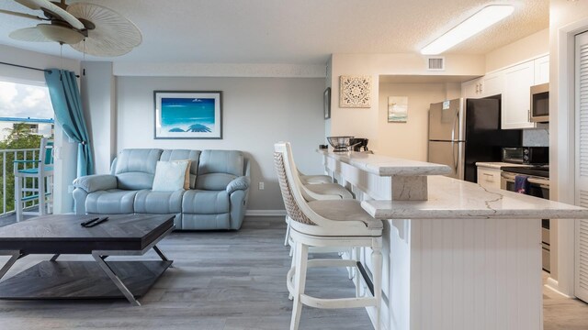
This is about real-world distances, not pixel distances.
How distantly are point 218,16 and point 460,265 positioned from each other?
2845mm

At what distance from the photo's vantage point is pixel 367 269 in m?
2.24

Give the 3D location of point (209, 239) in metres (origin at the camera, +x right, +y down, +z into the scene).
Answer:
(-0.96, 0.86, 3.62)

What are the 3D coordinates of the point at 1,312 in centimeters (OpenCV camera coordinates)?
(-188, 94, 203)

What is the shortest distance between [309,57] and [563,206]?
12.1 ft

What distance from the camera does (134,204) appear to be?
3.81 meters

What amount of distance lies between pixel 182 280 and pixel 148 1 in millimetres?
2331

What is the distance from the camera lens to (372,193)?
1.90 m

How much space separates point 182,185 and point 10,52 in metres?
2.64

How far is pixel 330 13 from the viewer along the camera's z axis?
9.44 ft

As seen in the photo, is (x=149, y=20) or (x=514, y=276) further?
(x=149, y=20)

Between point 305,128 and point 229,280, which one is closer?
point 229,280

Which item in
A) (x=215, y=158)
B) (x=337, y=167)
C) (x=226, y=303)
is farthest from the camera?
(x=215, y=158)

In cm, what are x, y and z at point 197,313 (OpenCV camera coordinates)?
(-62, 96, 204)

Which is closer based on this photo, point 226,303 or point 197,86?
point 226,303

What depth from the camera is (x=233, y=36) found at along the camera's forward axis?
3.53 meters

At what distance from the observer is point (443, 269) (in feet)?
4.34

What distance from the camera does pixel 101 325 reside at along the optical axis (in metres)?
1.90

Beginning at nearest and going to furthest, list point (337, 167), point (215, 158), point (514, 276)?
point (514, 276) → point (337, 167) → point (215, 158)

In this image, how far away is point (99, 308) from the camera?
209 centimetres

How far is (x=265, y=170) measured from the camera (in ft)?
16.0

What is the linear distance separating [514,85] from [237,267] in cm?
356

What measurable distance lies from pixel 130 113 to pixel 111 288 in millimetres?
3280
